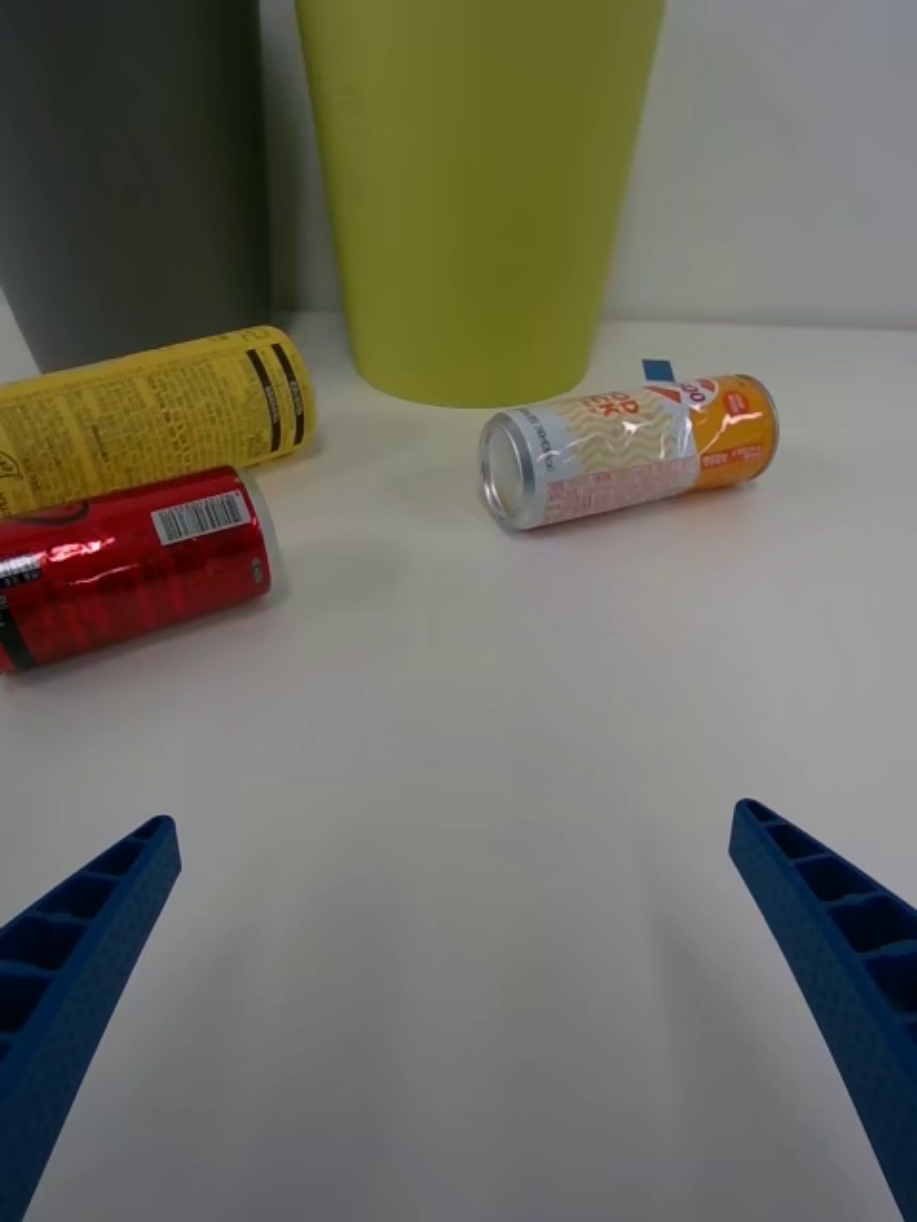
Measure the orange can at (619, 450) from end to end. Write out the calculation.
Physical size ≈ 14.0 cm
Opposite edges: (481, 476), (778, 421)
Size in pixels = √((778 − 481)² + (476 − 421)²) = 302 px
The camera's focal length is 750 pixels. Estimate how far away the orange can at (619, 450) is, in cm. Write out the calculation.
Depth = focal length × physical size / size in pixels = 750 × 14.0 / 302 = 34.8 cm
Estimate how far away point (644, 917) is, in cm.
19.8
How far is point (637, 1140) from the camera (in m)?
0.159
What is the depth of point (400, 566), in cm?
32.2
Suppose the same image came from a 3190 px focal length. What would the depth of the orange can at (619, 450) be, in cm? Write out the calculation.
Depth = focal length × physical size / size in pixels = 3190 × 14.0 / 302 = 147.9 cm
